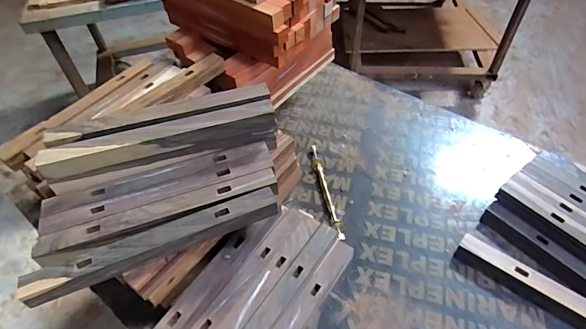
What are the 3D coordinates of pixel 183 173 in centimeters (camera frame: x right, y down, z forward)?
(-16.2, 1.3, 56.2)

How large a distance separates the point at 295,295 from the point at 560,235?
0.443 meters

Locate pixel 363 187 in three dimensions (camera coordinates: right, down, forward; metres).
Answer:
(0.140, 0.046, 0.757)

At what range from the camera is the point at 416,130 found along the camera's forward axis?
0.839 meters

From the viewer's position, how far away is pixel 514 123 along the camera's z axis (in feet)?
6.200

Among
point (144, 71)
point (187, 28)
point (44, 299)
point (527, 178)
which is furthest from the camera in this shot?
point (187, 28)

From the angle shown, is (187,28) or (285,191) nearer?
(285,191)

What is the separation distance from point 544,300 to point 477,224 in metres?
0.154

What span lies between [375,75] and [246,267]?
4.919 feet

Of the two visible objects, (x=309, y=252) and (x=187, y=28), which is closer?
(x=309, y=252)

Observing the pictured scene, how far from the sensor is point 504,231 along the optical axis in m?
0.663

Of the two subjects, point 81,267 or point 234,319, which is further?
point 234,319

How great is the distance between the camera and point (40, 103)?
2.149 meters

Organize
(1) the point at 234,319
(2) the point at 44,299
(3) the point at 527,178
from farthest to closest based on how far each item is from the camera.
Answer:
(3) the point at 527,178 → (1) the point at 234,319 → (2) the point at 44,299

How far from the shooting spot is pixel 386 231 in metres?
0.690

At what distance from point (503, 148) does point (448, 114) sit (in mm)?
137

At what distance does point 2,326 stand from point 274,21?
142.3 cm

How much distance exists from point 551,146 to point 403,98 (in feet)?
4.166

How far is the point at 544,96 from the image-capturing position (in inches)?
76.32

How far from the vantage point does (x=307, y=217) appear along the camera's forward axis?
0.648m

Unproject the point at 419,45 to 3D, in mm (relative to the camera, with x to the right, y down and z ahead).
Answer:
(681, -641, 2045)

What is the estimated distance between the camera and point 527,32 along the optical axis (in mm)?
2401

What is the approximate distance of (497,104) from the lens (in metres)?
1.966
